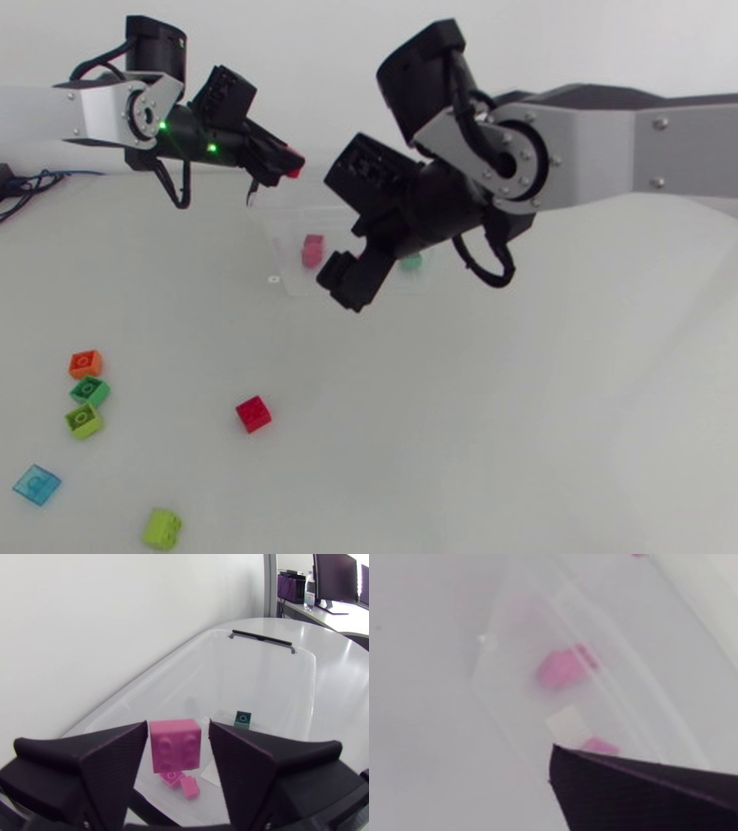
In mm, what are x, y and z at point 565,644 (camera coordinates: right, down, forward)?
(7, -27, 226)

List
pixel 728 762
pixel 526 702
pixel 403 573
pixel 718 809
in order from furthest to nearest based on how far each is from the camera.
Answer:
pixel 403 573 → pixel 728 762 → pixel 526 702 → pixel 718 809

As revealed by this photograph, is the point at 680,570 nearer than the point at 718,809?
No

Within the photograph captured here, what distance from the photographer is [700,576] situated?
1.040 ft

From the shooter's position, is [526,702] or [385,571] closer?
[526,702]

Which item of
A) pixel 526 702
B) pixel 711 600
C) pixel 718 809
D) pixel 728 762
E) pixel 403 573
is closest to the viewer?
pixel 718 809

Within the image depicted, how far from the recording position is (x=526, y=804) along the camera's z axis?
0.319 meters

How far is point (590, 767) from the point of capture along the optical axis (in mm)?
91

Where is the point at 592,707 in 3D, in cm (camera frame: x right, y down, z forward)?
(2.4, 0.9, 23.0)

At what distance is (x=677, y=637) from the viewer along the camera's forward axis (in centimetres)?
35.1

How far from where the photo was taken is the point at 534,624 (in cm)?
24.4

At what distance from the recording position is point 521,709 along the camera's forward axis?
0.302 metres

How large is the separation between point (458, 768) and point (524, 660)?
0.107 meters

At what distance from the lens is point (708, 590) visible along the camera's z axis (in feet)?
1.038

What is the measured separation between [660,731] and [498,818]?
0.561 feet

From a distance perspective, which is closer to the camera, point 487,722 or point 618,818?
point 618,818

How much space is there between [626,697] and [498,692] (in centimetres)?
15.4

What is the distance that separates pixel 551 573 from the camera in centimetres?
20.0

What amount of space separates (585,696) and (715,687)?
0.565 feet

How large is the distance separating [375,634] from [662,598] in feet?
0.887

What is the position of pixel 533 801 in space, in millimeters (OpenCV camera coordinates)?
(-14, 92, 323)

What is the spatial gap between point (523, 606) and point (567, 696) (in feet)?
0.210

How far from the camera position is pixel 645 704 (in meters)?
0.186
